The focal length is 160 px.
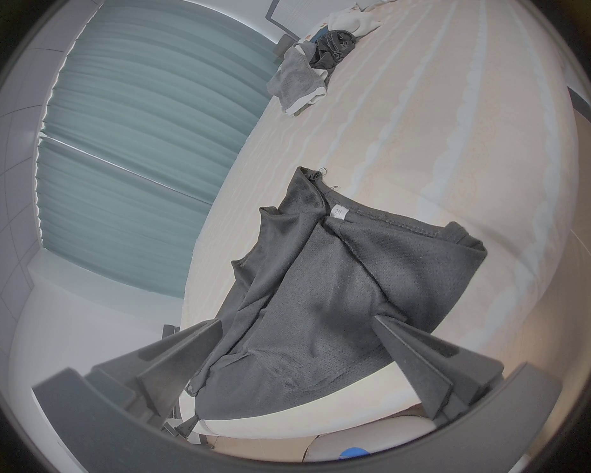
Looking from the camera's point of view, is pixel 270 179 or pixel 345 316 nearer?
pixel 345 316

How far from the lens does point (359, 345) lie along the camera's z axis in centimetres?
8.9

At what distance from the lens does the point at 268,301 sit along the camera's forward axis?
0.197 m

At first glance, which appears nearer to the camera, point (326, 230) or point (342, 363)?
point (342, 363)

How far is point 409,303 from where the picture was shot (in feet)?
0.262

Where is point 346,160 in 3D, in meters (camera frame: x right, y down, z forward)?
(0.060, -0.088, 0.176)

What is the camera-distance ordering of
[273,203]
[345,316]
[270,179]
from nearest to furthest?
1. [345,316]
2. [273,203]
3. [270,179]

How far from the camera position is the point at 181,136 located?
3.789 feet

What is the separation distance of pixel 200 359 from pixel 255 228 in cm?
26.9

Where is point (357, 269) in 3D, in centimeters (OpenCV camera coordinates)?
(4.5, 2.4, 11.4)

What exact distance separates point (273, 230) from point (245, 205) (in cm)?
24.4

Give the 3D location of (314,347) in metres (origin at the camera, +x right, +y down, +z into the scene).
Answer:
(0.015, 0.086, 0.112)

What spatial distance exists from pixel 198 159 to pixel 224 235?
4.249 ft

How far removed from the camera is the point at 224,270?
39.6cm

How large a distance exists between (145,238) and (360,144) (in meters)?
2.252

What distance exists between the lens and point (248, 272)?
0.240 m

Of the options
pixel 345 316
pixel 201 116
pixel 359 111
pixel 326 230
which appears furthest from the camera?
pixel 201 116

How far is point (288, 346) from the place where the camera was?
5.22 inches

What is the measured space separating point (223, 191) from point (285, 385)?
111.9 cm

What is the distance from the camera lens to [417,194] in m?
0.103

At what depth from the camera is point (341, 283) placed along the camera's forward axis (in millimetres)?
117

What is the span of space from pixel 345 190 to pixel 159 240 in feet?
7.136

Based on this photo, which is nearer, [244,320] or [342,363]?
[342,363]
